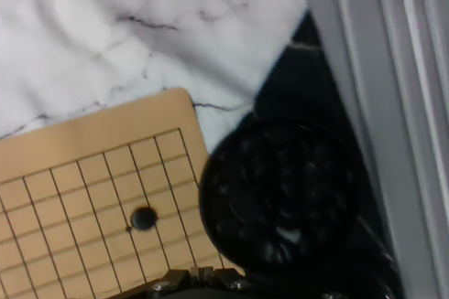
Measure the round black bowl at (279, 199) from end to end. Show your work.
Actual size ≈ 12.4 cm
Edge pixels: (200, 196), (355, 196)
Apparent size = 355 − 200 = 155 px
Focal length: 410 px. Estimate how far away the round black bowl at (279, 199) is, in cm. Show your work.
Distance from the camera = focal length × actual size ÷ apparent size = 410 × 12.4 ÷ 155 = 32.8 cm
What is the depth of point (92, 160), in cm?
35.1
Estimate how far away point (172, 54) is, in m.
0.351
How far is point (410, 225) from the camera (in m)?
0.385
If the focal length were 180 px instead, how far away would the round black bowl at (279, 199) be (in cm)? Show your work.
Distance from the camera = focal length × actual size ÷ apparent size = 180 × 12.4 ÷ 155 = 14.4 cm
